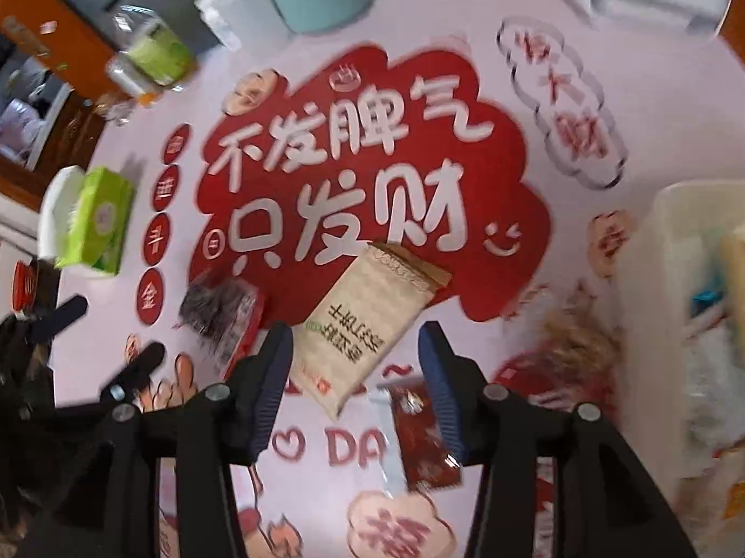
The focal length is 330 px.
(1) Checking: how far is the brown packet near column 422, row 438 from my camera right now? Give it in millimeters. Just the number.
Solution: 181
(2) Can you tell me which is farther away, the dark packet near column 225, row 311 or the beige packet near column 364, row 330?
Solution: dark packet
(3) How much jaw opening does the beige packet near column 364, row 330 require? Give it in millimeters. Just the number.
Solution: 60
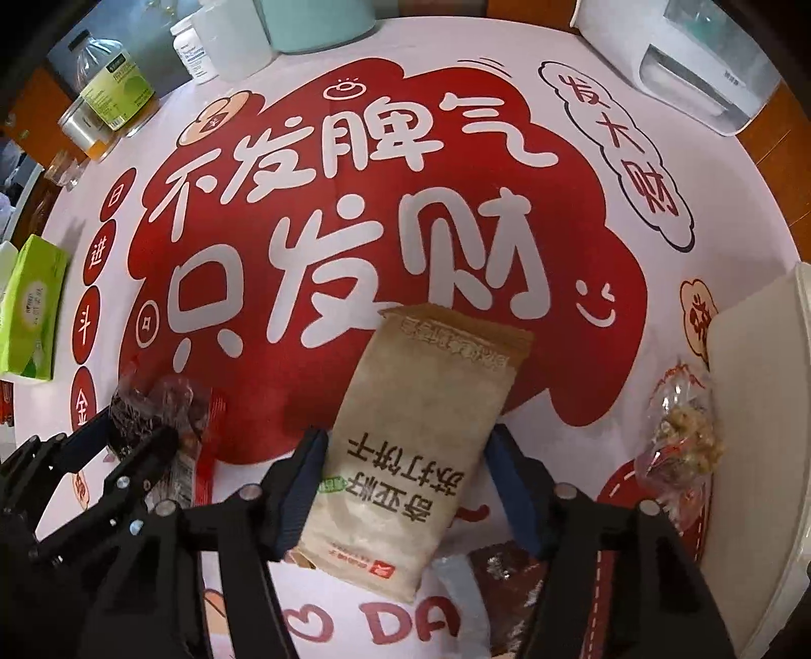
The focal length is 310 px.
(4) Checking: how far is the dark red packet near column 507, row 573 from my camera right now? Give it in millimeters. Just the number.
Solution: 99
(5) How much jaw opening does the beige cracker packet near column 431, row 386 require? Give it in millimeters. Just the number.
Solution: 57
